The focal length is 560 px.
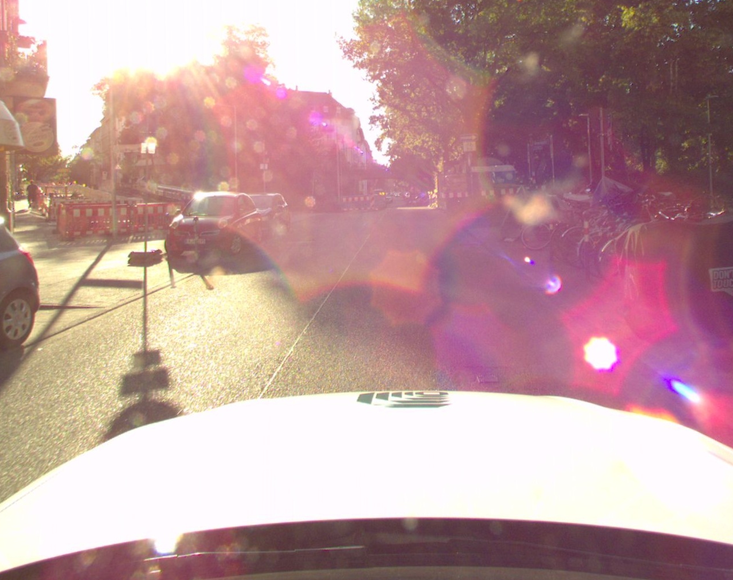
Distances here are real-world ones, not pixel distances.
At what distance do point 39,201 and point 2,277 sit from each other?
32431 millimetres

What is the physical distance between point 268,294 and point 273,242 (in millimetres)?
8818

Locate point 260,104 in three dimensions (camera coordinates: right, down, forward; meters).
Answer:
(-7.99, -13.83, 40.92)

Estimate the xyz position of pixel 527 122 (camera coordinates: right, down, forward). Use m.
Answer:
(11.70, -11.84, 38.31)

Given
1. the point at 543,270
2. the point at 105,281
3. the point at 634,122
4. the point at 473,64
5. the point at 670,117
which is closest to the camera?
the point at 543,270

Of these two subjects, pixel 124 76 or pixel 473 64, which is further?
pixel 124 76

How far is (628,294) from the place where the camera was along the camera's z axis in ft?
17.5

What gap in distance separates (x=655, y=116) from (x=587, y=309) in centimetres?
2411

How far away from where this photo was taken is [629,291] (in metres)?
5.23

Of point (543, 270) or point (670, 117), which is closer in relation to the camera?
point (543, 270)

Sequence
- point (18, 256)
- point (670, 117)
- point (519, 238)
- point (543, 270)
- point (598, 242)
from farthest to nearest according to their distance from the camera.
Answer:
point (670, 117) → point (519, 238) → point (543, 270) → point (598, 242) → point (18, 256)

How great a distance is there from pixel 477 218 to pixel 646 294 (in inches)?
686

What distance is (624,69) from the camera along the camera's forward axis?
26074 mm

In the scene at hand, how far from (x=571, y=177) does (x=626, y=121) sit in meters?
8.76

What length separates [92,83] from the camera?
68237mm

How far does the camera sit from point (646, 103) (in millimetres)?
26088

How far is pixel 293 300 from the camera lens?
7.79 m

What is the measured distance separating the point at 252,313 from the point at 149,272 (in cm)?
498

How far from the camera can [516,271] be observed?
9599 mm

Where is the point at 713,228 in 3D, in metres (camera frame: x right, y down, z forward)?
(3.28, -0.56, 5.08)

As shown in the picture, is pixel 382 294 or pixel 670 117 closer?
pixel 382 294

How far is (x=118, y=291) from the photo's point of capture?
31.4 ft

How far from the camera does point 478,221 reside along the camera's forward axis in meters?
20.8
